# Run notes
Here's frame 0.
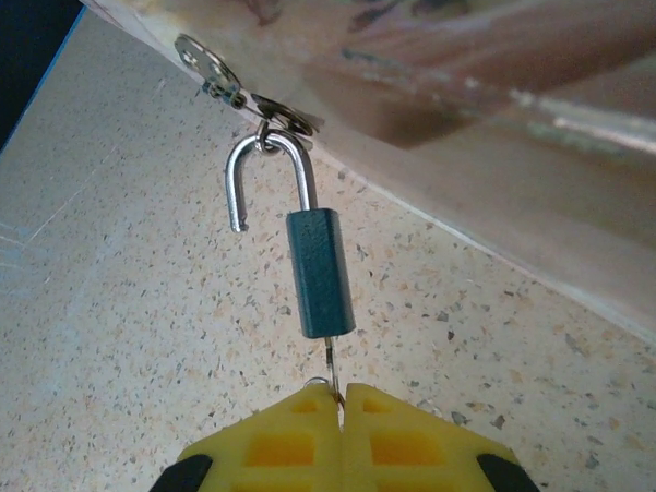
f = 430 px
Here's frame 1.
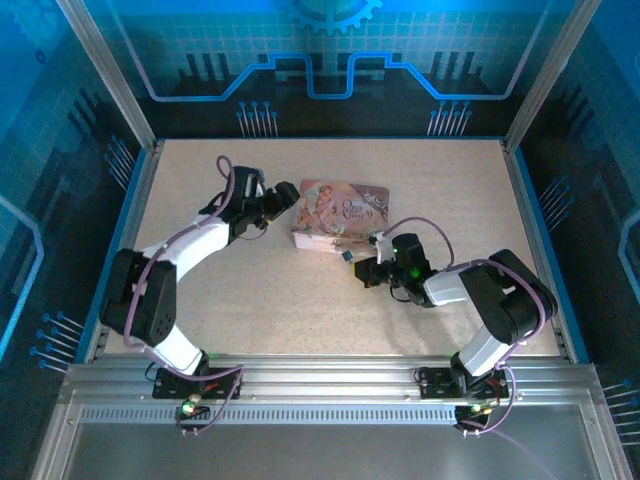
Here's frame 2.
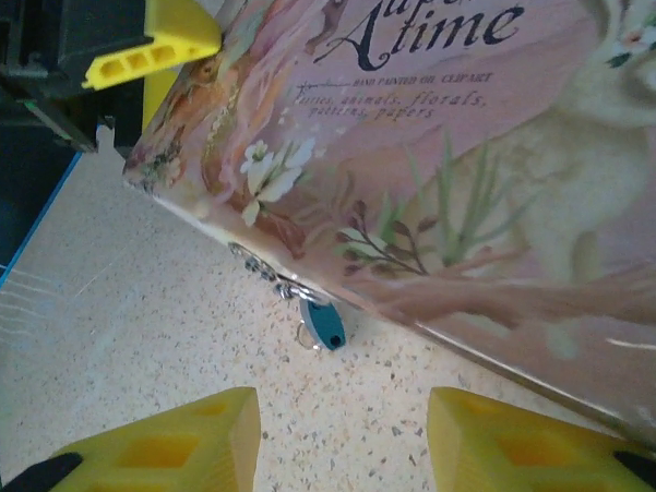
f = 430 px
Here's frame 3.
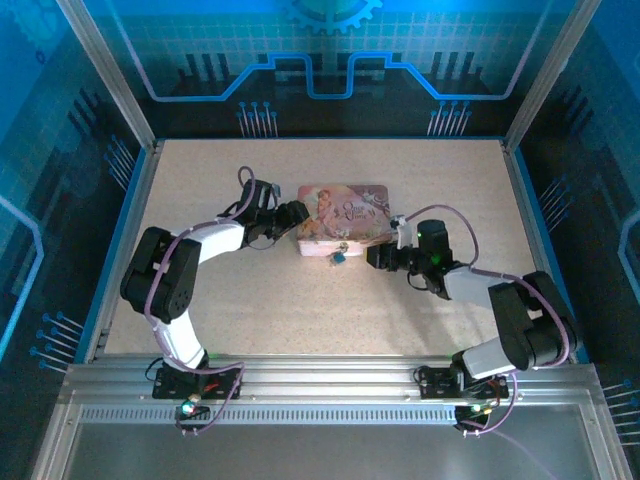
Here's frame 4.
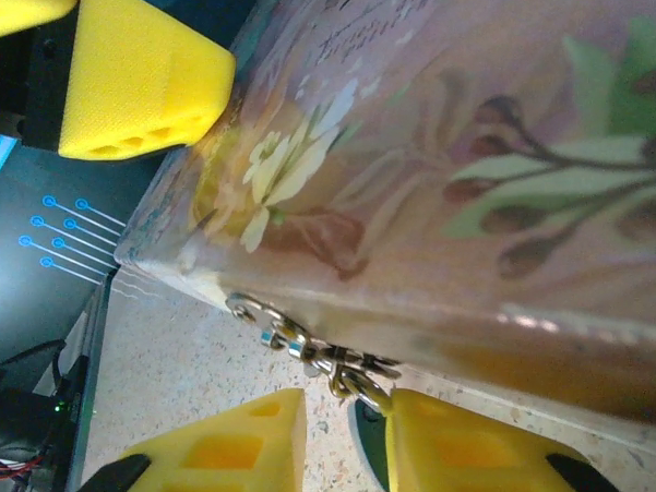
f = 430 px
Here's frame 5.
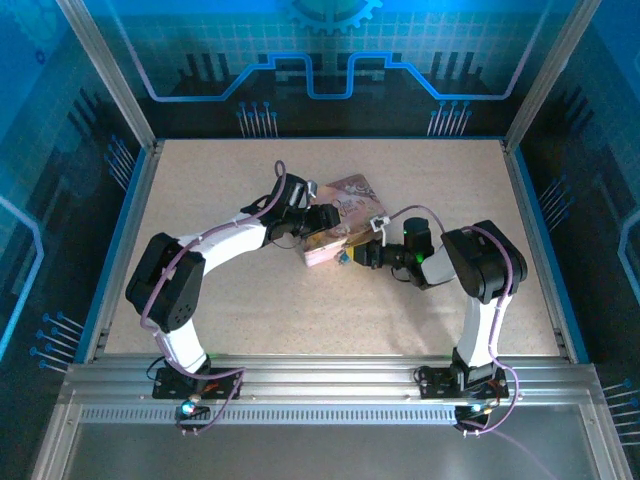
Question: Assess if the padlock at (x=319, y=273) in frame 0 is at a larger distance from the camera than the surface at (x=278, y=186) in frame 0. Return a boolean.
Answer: False

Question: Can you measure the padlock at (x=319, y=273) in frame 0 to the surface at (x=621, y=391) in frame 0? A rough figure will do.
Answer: 3 inches.

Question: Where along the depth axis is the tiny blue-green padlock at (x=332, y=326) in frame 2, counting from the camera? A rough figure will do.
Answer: 7 inches.

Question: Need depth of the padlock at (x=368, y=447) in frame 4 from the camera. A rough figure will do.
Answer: 5 inches.

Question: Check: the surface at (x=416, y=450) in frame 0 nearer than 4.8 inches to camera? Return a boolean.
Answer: True

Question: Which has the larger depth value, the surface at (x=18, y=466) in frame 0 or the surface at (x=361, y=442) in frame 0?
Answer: The surface at (x=18, y=466) in frame 0.

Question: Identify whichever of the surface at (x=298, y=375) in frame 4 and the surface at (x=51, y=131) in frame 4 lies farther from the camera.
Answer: The surface at (x=298, y=375) in frame 4.

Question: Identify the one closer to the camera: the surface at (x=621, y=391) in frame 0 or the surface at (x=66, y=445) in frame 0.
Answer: The surface at (x=621, y=391) in frame 0.

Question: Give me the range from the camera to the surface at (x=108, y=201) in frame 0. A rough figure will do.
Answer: 11 inches.

